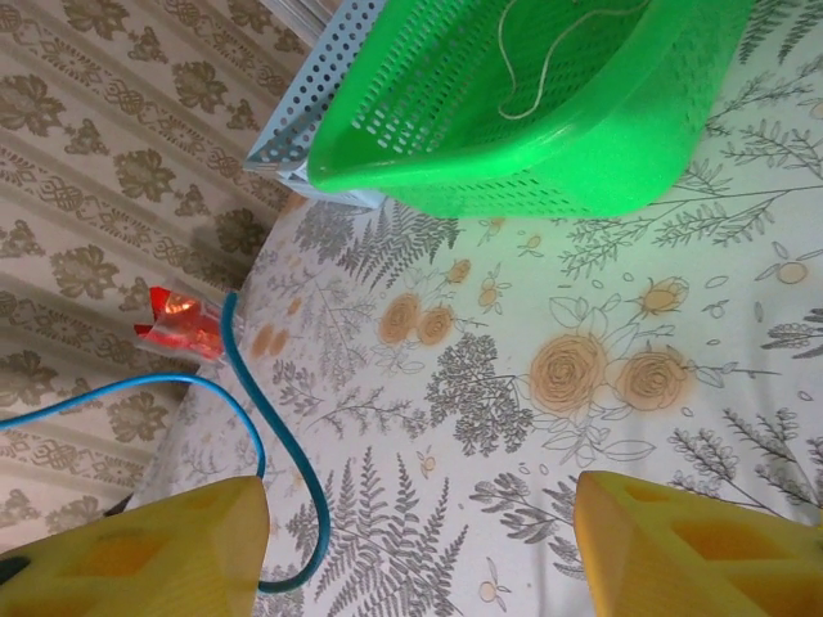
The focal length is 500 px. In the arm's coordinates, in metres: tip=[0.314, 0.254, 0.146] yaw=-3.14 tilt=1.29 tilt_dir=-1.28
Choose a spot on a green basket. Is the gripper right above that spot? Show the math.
Green basket: at (516, 154)
Spot straight below the gripper: (696, 603)
Offset right in the picture ≈ 0.023 m (as if seen from straight overhead; perspective puts the point's pixel left of the landing spot)
Offset up in the picture ≈ 0.126 m
Picture right, in the arm's axes = (cos(yaw), sin(yaw)) = (cos(-3.14), sin(-3.14)) = (-1.000, -0.002)
Picture up, in the arm's axes = (-sin(yaw), cos(yaw)) = (0.002, -1.000)
Move = offset right · picture right + offset up · picture up = 0.023 · (-1.000, -0.002) + 0.126 · (0.002, -1.000) = (-0.023, -0.126) m
New position = tip + move = (0.314, 0.254) + (-0.023, -0.126) = (0.291, 0.128) m
Length of the move = √((-0.023)² + (-0.126)²) = 0.128 m
Lined up (within 0.02 m)? 0.128 ≥ 0.02, so no
